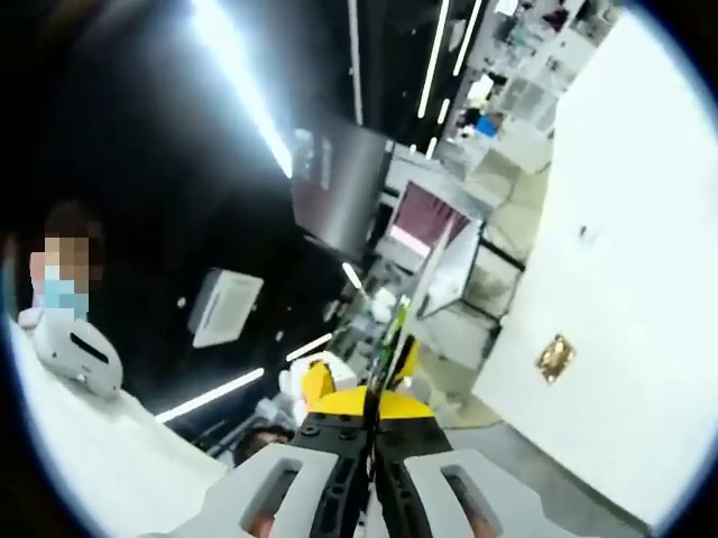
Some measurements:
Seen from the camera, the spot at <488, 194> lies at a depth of 3022 mm.
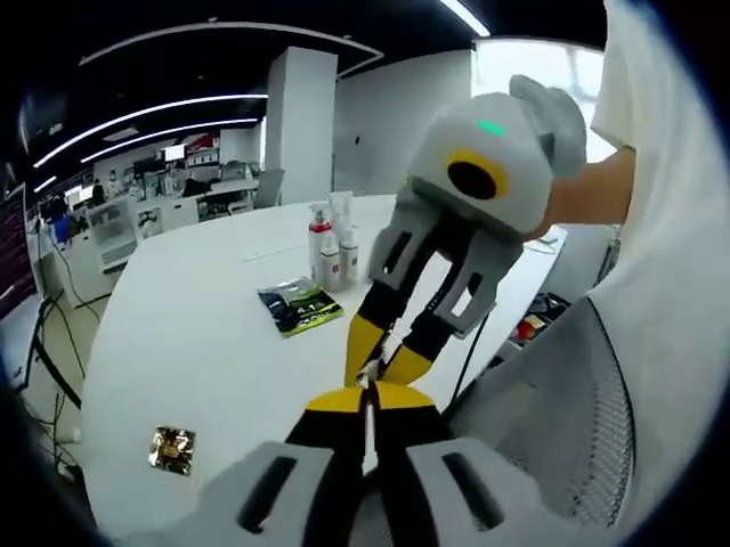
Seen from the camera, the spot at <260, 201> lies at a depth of 2104 mm.
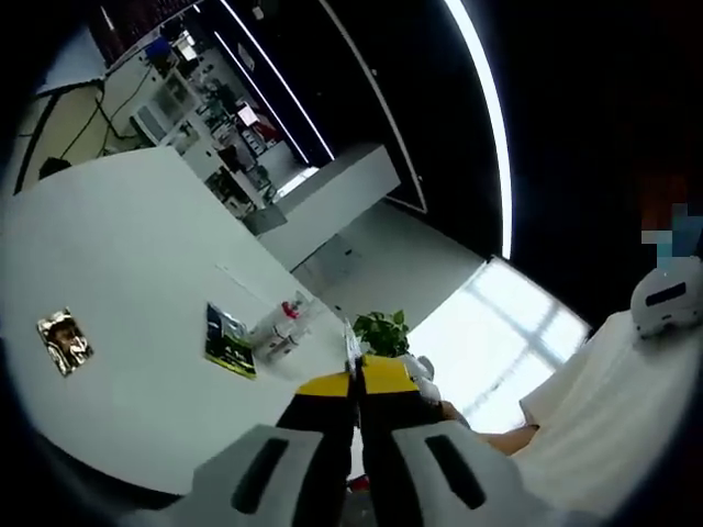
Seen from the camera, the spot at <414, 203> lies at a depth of 3803 mm.
